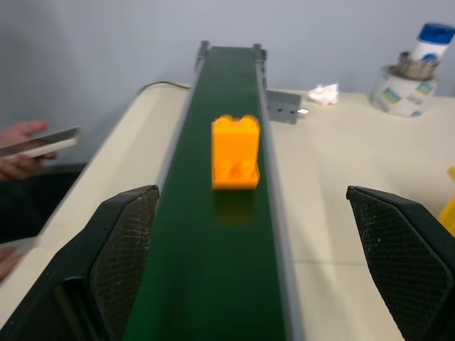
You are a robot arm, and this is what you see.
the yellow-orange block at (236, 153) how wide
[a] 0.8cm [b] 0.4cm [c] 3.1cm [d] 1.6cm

c

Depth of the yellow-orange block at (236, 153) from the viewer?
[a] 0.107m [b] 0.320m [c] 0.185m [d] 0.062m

c

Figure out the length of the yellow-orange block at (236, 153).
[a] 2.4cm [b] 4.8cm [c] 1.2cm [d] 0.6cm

b

